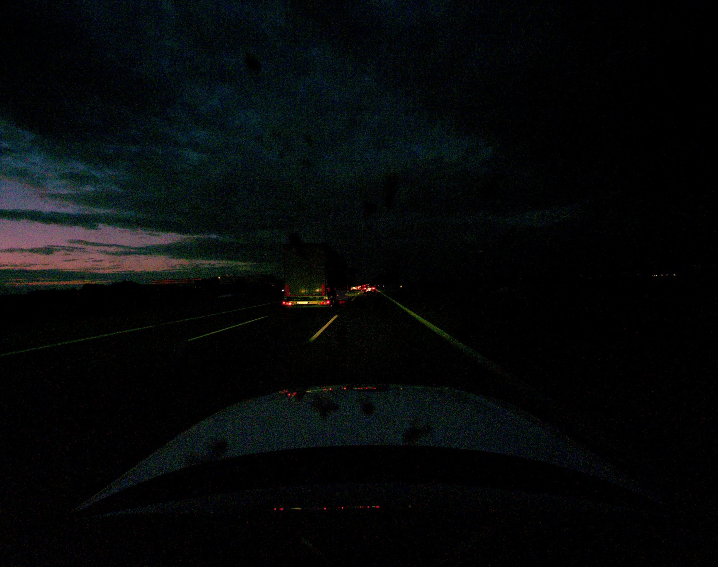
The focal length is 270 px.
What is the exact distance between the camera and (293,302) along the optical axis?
49.4 ft

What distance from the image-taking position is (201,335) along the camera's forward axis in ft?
28.6

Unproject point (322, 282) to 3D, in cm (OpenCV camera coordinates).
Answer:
(-212, 4, 1388)

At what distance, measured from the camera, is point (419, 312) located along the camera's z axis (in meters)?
14.2

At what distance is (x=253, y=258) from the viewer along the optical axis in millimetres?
13822

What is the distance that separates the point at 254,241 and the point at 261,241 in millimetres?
333

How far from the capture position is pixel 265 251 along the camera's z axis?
13.8 meters

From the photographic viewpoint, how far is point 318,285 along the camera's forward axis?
14074 mm

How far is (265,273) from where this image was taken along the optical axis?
1390cm

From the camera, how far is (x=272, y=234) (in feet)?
45.2

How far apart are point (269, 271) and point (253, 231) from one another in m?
2.10

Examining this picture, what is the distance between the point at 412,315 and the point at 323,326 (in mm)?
4914

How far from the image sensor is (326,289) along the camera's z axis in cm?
1464

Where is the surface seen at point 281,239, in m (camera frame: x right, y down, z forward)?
(-4.31, -2.17, 14.08)

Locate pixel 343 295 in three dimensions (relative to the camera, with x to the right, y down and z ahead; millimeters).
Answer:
(-1952, 1265, 24963)
